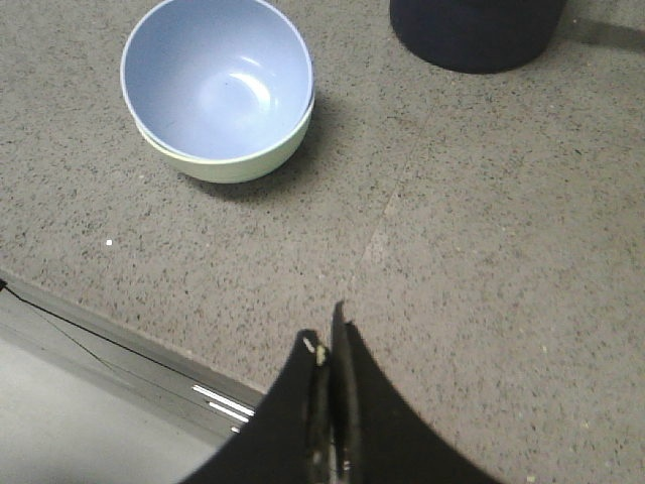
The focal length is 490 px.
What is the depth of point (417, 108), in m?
0.432
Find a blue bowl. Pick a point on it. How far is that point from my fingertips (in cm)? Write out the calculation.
Where the fingertips would meet: pixel (332, 366), depth ~ 11.7 cm
Blue bowl: pixel (218, 71), depth ~ 39.7 cm
Ahead = object depth - fingertip depth = 39.7 - 11.7 = 28.0 cm
Right of the fingertips ~ -8.3 cm
Down from the fingertips ~ -15.8 cm
Distance = sqrt(ahead**2 + right**2 + down**2) = sqrt(28.0**2 + (-8.3)**2 + (-15.8)**2) = 33.2 cm
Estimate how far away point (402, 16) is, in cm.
45.5
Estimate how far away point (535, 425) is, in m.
0.294
